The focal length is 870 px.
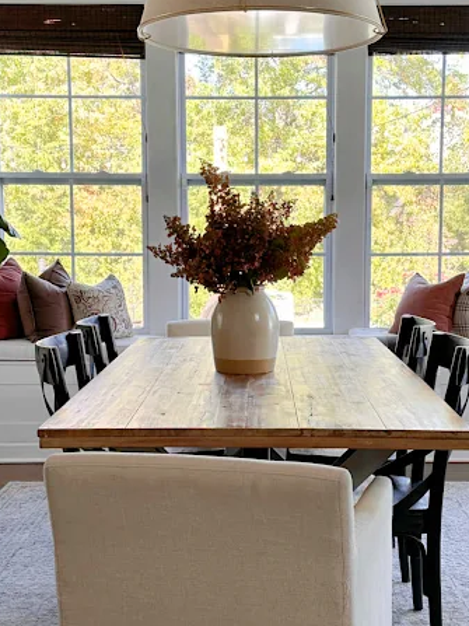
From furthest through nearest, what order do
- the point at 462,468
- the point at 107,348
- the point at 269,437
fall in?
1. the point at 462,468
2. the point at 107,348
3. the point at 269,437

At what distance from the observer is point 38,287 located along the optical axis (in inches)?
191

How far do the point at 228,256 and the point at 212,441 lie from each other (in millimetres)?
723

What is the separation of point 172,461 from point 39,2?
431 cm

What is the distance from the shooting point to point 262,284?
2.70 metres

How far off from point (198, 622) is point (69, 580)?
0.80 ft

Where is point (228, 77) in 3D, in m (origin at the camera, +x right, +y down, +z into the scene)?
(-0.03, -1.39, 5.21)

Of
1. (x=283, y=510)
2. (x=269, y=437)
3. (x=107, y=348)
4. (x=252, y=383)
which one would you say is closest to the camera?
(x=283, y=510)

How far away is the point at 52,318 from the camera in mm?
4844

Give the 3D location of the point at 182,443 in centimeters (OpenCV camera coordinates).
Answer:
(-12, 31, 205)

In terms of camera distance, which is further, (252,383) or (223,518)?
(252,383)

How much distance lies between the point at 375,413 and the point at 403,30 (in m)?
3.52

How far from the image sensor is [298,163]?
527 cm

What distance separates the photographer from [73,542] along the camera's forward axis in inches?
60.6

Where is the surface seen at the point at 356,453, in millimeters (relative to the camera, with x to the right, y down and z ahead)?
(335, 385, 2374)

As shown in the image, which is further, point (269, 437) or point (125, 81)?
point (125, 81)

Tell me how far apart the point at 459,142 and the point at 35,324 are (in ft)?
8.92

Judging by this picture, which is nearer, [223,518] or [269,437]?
[223,518]

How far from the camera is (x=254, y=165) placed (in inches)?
207

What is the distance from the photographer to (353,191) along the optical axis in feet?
17.1

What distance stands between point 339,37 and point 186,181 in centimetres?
254

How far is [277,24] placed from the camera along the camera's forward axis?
113 inches

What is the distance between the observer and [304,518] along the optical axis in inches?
56.1
